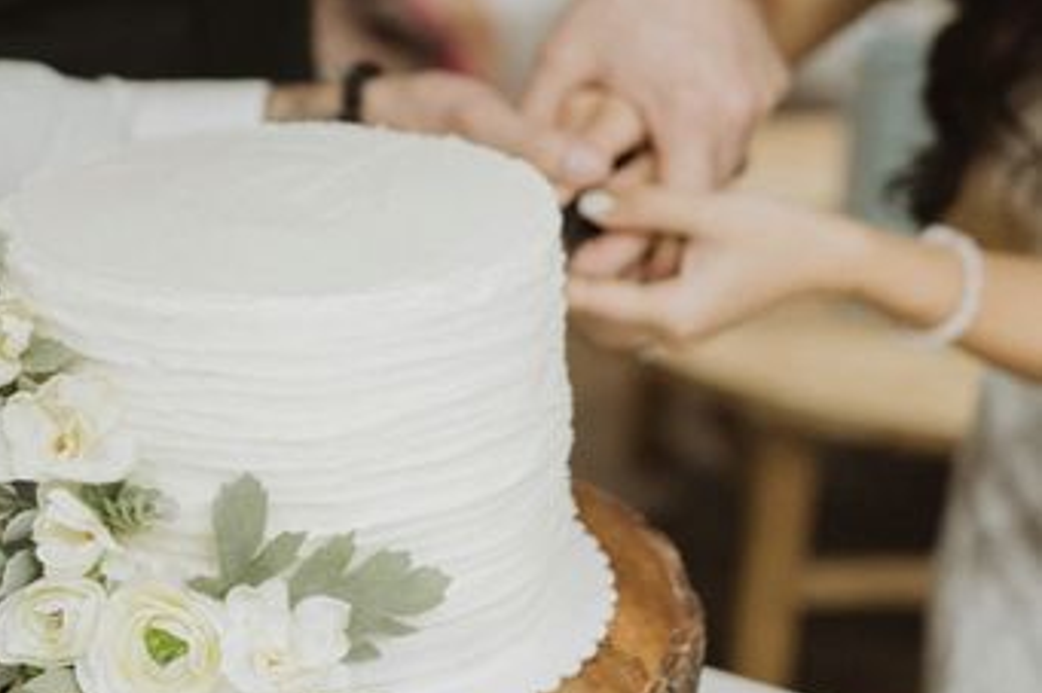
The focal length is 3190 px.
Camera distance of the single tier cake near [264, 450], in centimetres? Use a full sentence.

The estimated depth of the single tier cake near [264, 450] from the camera is 115.8cm.

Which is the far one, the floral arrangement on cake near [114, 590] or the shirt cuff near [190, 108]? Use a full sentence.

When the floral arrangement on cake near [114, 590] and the shirt cuff near [190, 108] are compared by camera distance, the farther is the shirt cuff.

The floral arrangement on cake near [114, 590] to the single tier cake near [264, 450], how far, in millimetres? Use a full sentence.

The floral arrangement on cake near [114, 590] and the single tier cake near [264, 450] are 75mm apart.

